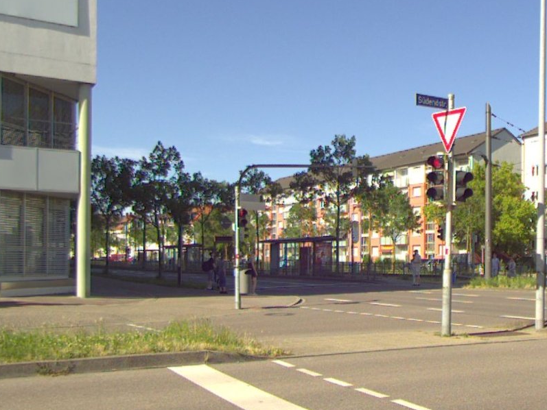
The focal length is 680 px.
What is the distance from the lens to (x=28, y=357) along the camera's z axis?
8.00 meters

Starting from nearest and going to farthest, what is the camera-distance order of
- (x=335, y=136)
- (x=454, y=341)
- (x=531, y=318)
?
(x=454, y=341) < (x=531, y=318) < (x=335, y=136)

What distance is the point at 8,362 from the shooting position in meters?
7.85

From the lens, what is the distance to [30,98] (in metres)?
27.8

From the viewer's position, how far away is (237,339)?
9.94 m

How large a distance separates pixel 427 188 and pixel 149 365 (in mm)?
5912

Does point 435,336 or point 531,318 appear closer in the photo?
point 435,336

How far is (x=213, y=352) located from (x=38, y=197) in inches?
669

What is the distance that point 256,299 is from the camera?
21424mm

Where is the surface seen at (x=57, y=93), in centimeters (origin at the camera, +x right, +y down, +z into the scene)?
(-751, -370, 2509)

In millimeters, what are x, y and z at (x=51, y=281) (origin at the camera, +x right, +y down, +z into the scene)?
(-7551, 2571, 24156)

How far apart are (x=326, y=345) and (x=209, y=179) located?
57.0m

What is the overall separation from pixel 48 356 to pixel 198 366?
170cm

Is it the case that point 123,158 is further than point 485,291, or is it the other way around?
point 123,158

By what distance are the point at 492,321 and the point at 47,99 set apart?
57.5 feet

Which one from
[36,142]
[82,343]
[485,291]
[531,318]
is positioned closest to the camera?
[82,343]

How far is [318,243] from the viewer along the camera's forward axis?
151 feet

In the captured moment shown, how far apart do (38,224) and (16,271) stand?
186 cm

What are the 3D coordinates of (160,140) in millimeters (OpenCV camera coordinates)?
(-6110, -3357, 38630)

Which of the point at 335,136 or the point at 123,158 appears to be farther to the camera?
the point at 335,136

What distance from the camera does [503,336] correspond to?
11057mm

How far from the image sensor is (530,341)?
10434 mm

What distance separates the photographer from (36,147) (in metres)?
22.6
